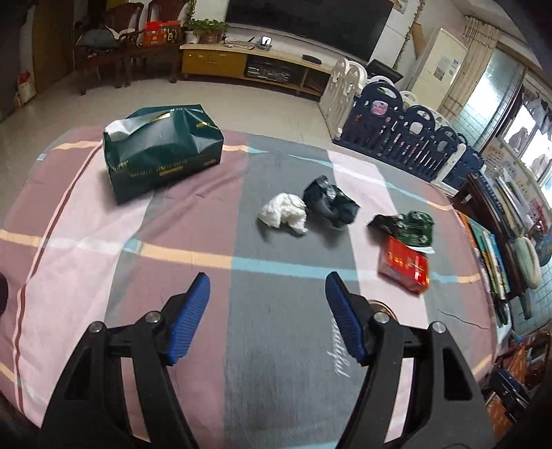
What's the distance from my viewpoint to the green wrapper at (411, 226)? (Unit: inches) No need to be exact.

11

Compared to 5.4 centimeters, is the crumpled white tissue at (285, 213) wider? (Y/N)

N.

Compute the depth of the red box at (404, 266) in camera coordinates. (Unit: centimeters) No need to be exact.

24

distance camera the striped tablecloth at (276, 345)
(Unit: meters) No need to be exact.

0.18

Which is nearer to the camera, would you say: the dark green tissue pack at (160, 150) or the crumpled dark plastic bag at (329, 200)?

dark green tissue pack

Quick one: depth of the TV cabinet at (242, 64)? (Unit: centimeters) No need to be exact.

157

